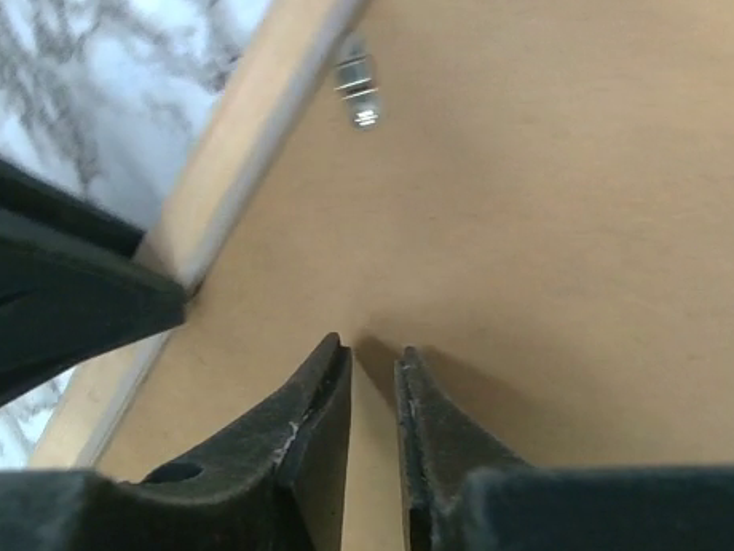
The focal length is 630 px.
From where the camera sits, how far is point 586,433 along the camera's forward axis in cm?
13.7

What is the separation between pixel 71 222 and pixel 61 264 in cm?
2.4

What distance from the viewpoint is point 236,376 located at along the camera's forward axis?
6.89 inches

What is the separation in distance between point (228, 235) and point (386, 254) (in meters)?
0.046

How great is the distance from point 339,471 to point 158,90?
0.411 ft

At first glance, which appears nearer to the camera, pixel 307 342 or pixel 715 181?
pixel 715 181

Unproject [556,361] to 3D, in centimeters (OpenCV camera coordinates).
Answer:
(4.2, 1.9, 13.7)

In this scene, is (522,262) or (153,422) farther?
(153,422)

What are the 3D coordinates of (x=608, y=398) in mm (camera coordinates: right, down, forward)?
(53, 27, 134)

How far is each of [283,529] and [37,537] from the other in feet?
0.134

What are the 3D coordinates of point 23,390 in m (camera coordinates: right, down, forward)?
(-0.080, 0.027, 0.149)

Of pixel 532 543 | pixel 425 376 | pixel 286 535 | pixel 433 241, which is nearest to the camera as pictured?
pixel 532 543

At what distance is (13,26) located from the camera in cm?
20.6

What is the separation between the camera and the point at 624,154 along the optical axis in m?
0.126

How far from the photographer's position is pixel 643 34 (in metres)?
0.122

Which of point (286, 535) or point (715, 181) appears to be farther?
point (715, 181)

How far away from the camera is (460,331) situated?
5.74 inches

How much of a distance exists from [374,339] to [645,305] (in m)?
0.063

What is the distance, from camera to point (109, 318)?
155mm

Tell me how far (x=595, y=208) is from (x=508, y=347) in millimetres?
36

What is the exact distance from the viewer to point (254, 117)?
0.152 m

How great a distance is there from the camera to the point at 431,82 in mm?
141

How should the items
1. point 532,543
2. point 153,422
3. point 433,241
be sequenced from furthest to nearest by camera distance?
point 153,422 → point 433,241 → point 532,543
